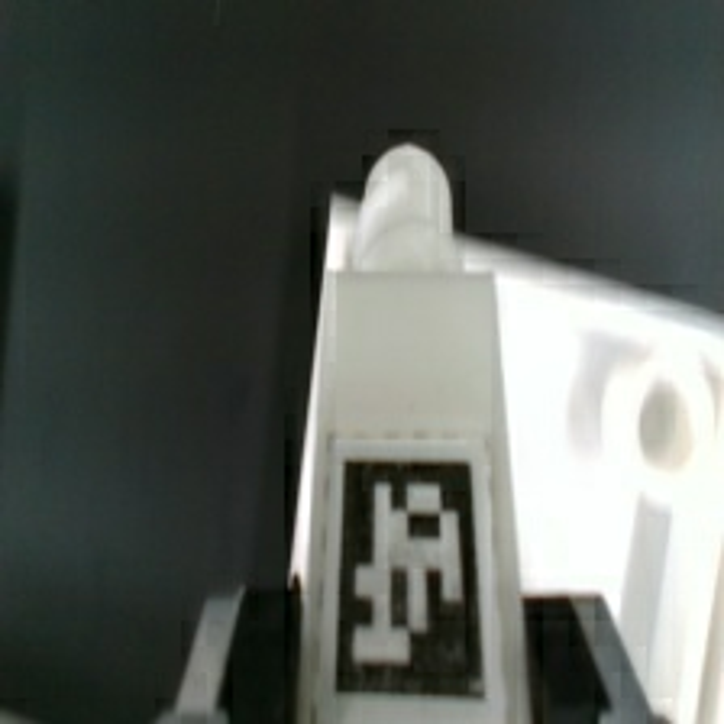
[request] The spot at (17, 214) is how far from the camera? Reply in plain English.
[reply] The distance from the camera to the spot at (17, 214) comes out to 23.6 cm.
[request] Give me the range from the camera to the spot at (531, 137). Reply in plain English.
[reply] From the lens, the spot at (531, 137) is about 22.7 cm away.
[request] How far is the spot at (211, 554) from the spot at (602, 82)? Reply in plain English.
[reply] The straight-line distance between the spot at (211, 554) and the spot at (602, 82) is 21.3 cm.
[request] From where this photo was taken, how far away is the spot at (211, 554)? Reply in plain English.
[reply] From the viewpoint of this photo, the spot at (211, 554) is 23.8 cm away.
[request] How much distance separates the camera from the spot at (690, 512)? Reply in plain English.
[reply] The camera sees the spot at (690, 512) at a depth of 22.4 cm.
